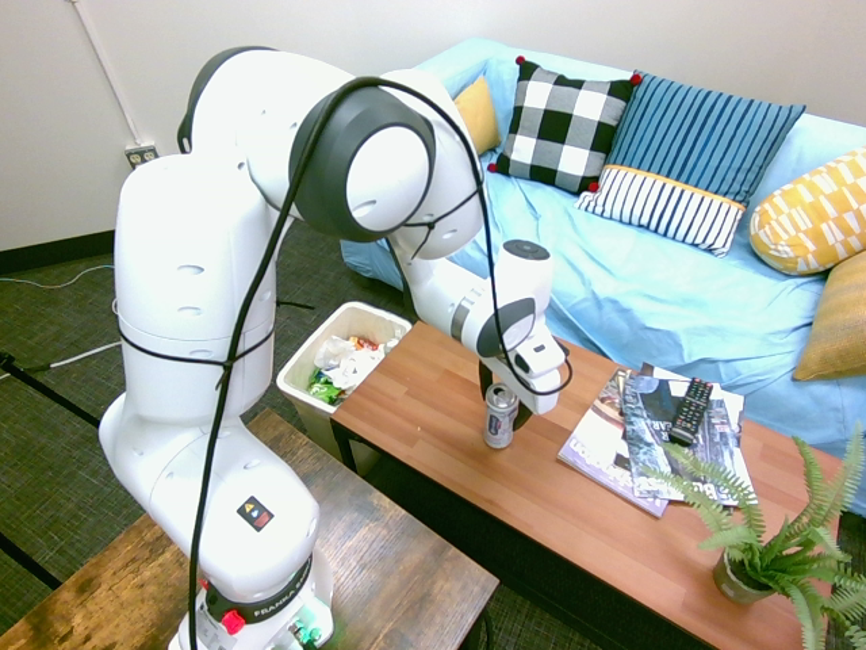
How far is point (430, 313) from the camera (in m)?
0.748
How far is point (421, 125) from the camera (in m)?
0.362
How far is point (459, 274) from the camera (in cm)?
74.7
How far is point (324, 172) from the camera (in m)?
0.333
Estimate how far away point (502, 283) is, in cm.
71.4
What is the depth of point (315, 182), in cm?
33.8
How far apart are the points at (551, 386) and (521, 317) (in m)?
0.157
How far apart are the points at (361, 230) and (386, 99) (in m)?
0.086
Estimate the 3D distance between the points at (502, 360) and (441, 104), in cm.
50.8
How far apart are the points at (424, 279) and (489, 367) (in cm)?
26.9
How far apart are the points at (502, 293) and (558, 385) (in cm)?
19.8
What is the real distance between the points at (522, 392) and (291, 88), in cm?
60.9
